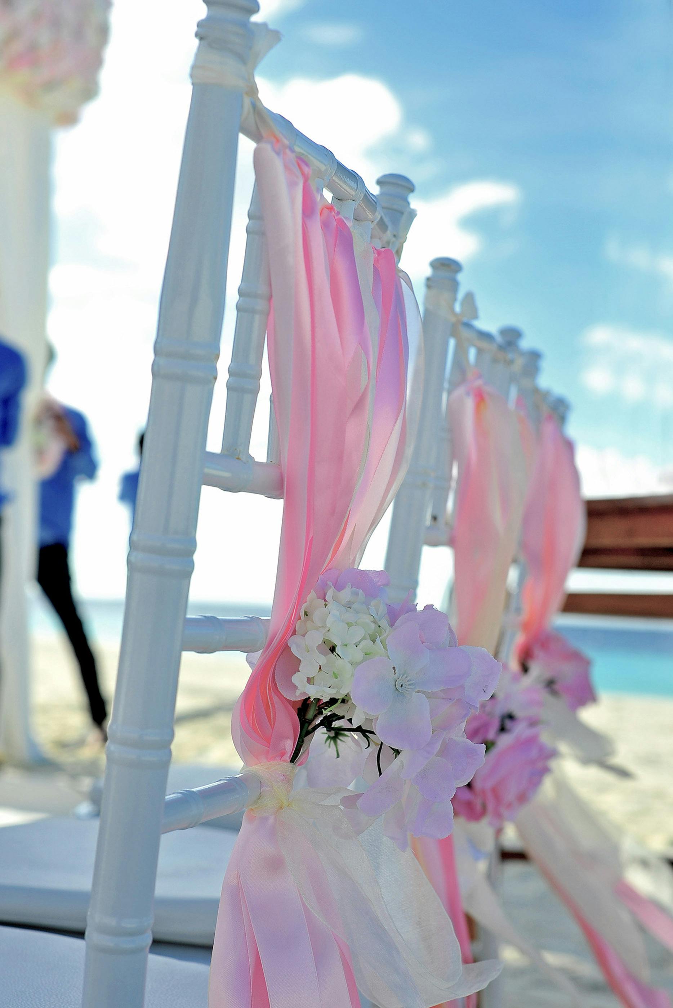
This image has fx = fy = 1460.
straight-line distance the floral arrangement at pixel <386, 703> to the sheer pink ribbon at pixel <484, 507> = 0.5 meters
